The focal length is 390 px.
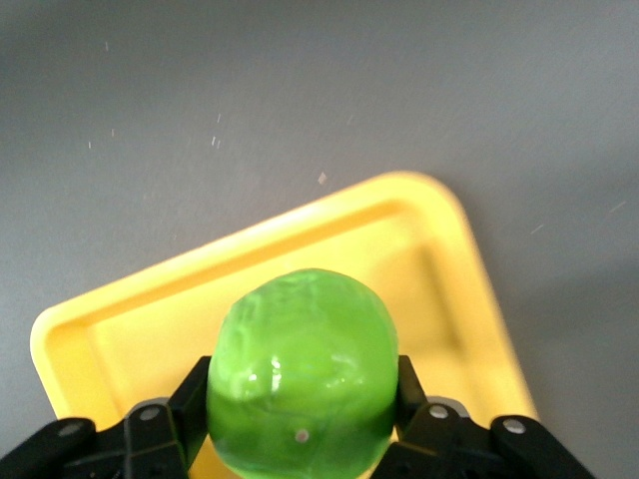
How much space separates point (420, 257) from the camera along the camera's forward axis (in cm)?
24.2

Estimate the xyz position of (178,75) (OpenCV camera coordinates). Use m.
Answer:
(-0.099, -0.114, 0.264)

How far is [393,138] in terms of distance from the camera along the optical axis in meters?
0.238

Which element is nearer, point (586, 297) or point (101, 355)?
point (586, 297)

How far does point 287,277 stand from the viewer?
14.5 centimetres

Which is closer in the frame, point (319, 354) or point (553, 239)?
point (319, 354)

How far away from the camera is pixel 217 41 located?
0.255 m

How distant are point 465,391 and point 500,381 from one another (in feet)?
0.114

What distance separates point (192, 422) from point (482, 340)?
161 mm

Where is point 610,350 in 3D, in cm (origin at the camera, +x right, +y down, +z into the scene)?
(17.0, 6.5, 22.6)

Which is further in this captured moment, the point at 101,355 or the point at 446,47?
the point at 101,355

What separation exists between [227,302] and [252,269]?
3.2cm

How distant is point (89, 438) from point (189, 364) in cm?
19.5

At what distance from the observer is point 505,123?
0.223 meters

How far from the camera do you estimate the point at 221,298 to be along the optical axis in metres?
0.279

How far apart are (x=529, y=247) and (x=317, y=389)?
0.174 m

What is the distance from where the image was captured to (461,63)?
22.3 cm

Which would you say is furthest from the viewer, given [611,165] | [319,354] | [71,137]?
[71,137]

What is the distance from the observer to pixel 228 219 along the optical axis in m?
0.270

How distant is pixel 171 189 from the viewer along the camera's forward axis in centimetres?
27.8

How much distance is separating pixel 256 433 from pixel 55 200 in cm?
28.1

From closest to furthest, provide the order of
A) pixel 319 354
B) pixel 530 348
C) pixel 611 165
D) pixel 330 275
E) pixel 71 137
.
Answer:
pixel 319 354 → pixel 330 275 → pixel 611 165 → pixel 530 348 → pixel 71 137

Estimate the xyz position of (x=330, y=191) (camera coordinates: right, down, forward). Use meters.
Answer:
(0.006, -0.032, 0.251)
